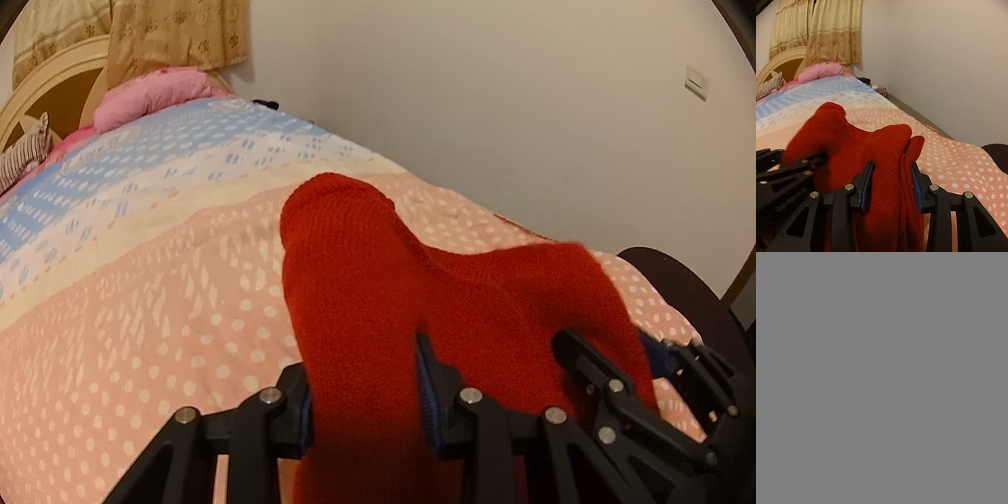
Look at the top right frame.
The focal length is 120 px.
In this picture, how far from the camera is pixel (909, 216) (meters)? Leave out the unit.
0.073
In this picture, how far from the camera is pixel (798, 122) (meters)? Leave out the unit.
0.347
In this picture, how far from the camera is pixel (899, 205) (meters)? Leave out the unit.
0.077
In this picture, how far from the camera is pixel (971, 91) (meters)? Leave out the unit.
0.759
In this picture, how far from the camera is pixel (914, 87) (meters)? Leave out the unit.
1.408
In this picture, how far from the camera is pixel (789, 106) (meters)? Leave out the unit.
0.474
